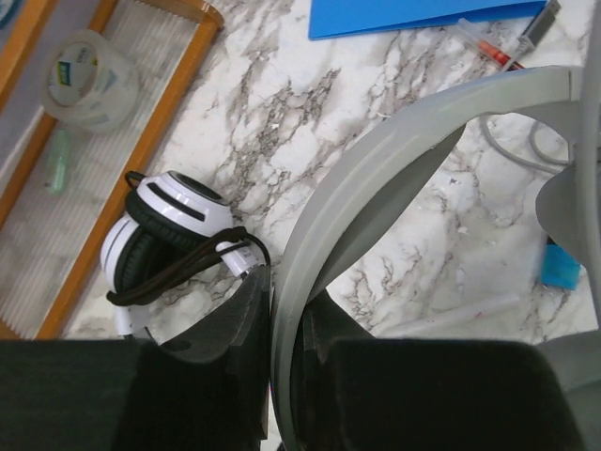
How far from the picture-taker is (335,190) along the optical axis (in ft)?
0.329

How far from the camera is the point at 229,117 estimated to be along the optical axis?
0.428 m

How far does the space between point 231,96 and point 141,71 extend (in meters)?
0.142

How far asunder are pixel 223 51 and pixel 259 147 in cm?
13.6

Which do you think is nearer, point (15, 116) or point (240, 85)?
point (240, 85)

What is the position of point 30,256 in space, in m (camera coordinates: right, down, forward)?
(-0.371, 0.036, 0.494)

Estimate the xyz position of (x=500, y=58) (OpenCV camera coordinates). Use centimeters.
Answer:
(18.3, -15.9, 33.8)

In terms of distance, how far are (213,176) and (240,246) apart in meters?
0.119

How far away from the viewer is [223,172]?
42.1 cm

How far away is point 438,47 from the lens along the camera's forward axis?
0.364m

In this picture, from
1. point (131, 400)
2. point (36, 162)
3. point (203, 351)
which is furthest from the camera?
point (36, 162)

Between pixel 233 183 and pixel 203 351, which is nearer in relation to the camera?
pixel 203 351

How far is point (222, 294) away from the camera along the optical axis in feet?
1.319

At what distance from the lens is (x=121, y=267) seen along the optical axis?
0.327 meters

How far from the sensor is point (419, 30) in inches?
14.64

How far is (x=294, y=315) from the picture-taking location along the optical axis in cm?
10.1

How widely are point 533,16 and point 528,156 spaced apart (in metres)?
0.135
